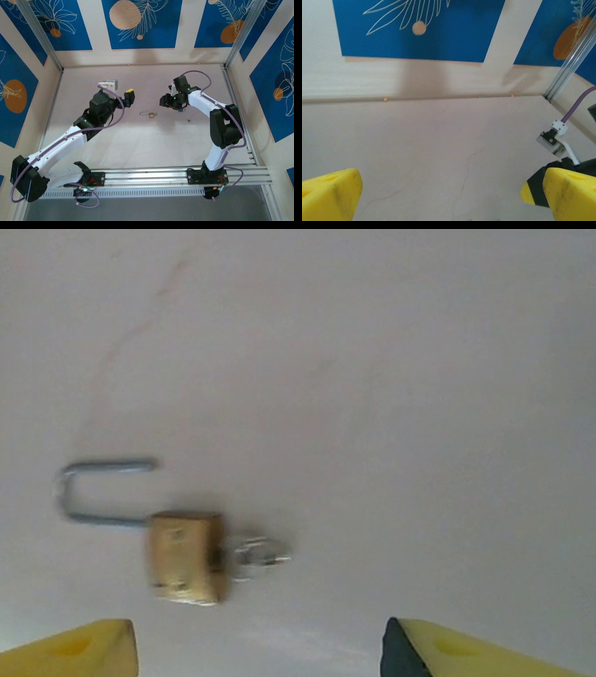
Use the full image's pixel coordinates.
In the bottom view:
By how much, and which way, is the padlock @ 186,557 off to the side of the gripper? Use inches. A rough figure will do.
left 1 inch
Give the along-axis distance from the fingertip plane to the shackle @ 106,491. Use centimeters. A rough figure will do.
12 centimeters
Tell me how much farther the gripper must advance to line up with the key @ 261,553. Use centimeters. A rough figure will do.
7 centimeters
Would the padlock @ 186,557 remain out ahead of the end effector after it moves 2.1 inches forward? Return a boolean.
true
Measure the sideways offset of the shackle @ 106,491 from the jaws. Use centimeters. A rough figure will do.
left 6 centimeters
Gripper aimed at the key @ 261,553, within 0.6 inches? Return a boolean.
false
